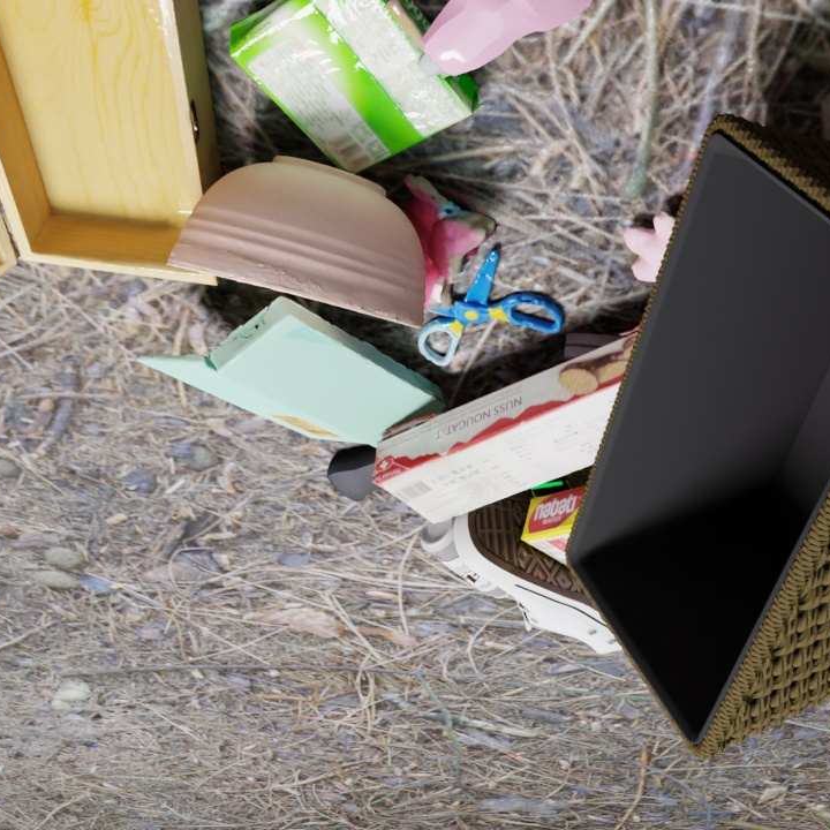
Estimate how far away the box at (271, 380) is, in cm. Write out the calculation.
Opposite edges: (138, 359), (443, 407)
Actual size parallel to the image plane ≈ 22.0 cm
Apparent size = √((443 − 138)² + (407 − 359)²) = 309 px
Focal length ≈ 1060 px
Distance from the camera = focal length × actual size ÷ apparent size = 1060 × 22.0 ÷ 309 = 75.5 cm
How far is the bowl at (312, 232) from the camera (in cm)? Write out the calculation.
Opposite edges: (178, 235), (425, 297)
Actual size parallel to the image plane ≈ 14.8 cm
Apparent size = √((425 − 178)² + (297 − 235)²) = 255 px
Distance from the camera = focal length × actual size ÷ apparent size = 1060 × 14.8 ÷ 255 = 61.5 cm
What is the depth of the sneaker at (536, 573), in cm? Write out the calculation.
Opposite edges: (511, 497), (607, 653)
Actual size parallel to the image plane ≈ 16.6 cm
Apparent size = √((607 − 511)² + (653 − 497)²) = 183 px
Distance from the camera = focal length × actual size ÷ apparent size = 1060 × 16.6 ÷ 183 = 96.2 cm
